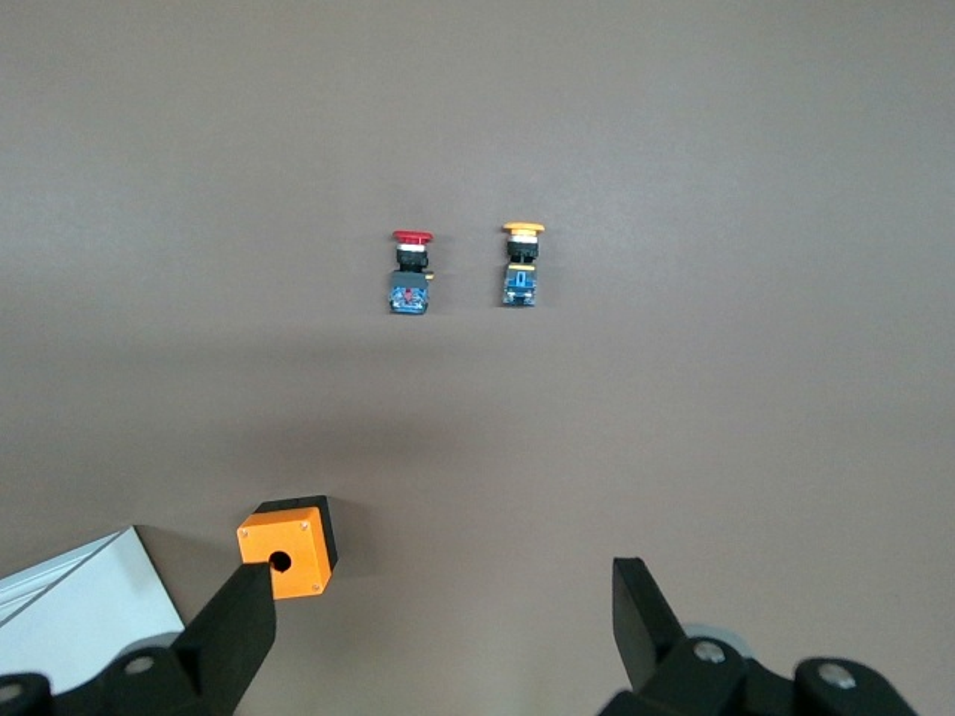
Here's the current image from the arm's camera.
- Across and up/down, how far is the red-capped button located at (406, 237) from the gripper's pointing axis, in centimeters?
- 5.5 cm left and 13.0 cm up.
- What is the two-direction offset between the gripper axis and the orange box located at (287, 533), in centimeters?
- 17.0 cm left and 14.8 cm down.
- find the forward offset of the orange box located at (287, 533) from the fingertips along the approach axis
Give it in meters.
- 0.370 m.
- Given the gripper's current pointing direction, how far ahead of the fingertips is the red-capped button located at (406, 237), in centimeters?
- 39.5 cm.
